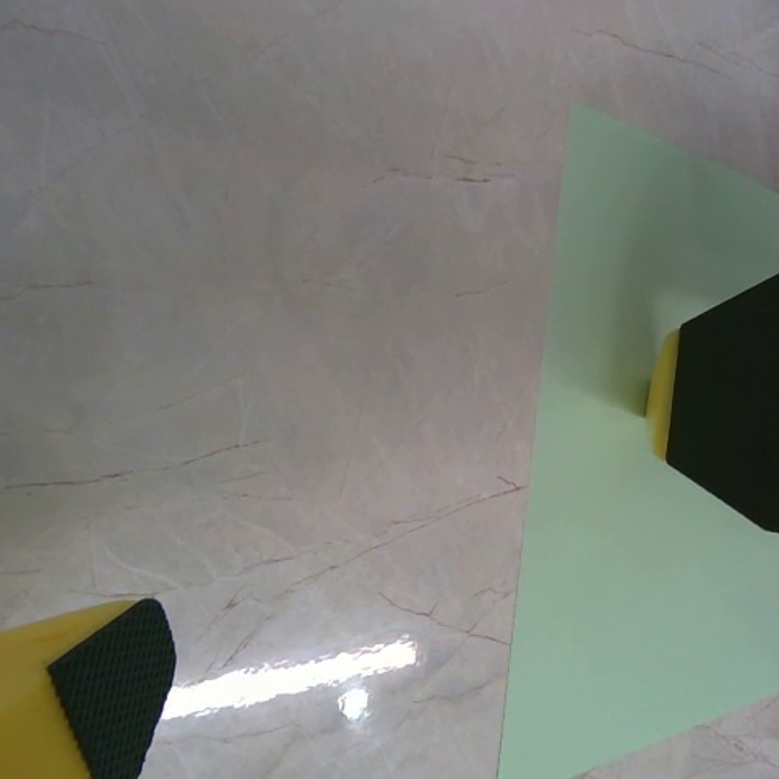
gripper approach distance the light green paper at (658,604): 9.2cm
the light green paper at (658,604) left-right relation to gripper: right
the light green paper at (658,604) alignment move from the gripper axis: right: 6.1cm, down: 8.5cm
